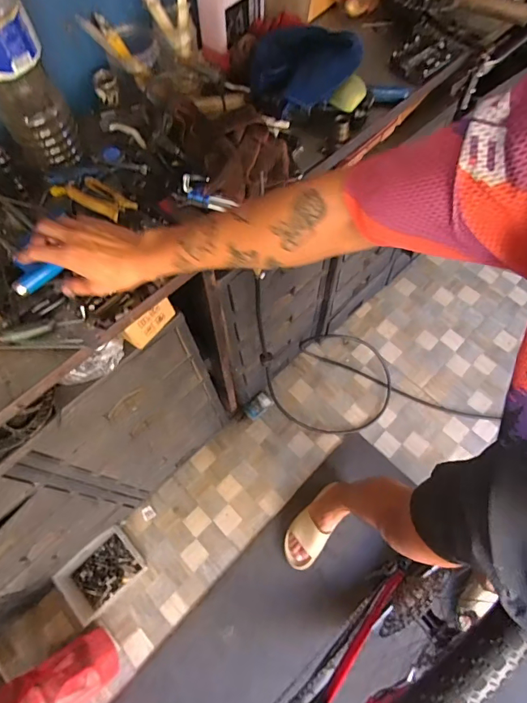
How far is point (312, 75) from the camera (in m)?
0.712
